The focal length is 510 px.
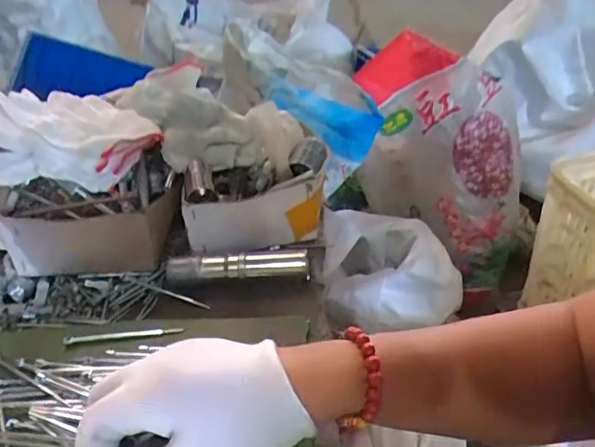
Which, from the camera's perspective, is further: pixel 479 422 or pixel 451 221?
pixel 451 221

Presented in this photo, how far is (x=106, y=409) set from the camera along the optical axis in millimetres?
253

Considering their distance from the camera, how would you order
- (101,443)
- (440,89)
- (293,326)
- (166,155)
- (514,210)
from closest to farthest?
(101,443)
(293,326)
(166,155)
(440,89)
(514,210)

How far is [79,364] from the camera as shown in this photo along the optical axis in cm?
37.2

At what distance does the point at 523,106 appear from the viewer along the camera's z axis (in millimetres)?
1316

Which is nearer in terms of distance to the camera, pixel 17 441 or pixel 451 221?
pixel 17 441

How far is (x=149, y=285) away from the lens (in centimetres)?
44.5

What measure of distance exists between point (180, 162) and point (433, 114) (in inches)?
27.87

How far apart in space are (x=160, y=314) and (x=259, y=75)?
50.0 cm

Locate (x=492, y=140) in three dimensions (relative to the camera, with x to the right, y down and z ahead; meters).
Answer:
(0.397, -0.169, 1.022)

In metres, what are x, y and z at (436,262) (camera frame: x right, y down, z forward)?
(0.242, 0.069, 0.880)

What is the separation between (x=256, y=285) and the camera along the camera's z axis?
0.439 m

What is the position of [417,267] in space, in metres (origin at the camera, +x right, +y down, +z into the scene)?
(0.204, 0.075, 0.860)

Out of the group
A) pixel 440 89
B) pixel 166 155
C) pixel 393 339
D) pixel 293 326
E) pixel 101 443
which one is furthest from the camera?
pixel 440 89

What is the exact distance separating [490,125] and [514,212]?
0.824 feet

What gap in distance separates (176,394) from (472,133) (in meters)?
0.896

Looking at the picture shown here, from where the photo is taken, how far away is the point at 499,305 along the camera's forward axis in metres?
1.127

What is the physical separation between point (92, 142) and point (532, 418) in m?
0.396

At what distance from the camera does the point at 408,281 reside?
33.44 inches

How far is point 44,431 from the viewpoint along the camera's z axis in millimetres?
330

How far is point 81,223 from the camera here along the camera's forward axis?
1.379ft

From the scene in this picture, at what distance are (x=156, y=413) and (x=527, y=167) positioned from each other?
119.4 centimetres

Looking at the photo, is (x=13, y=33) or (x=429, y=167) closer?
(x=429, y=167)
